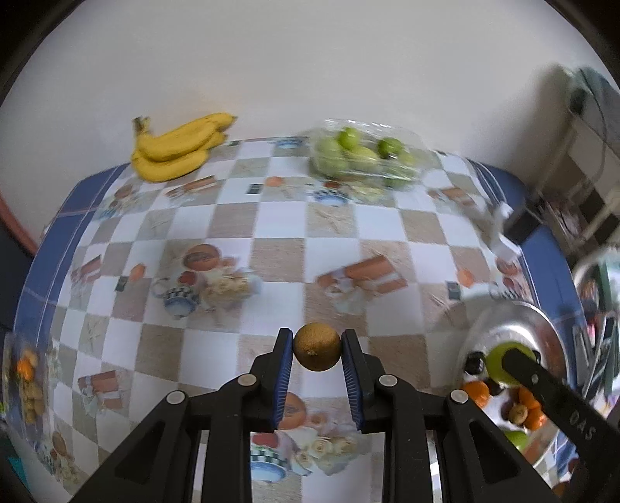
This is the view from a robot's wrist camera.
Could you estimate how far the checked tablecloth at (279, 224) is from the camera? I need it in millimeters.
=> 304 mm
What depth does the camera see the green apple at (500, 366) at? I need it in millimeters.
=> 132 mm
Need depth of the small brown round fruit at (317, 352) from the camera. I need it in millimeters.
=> 111 mm
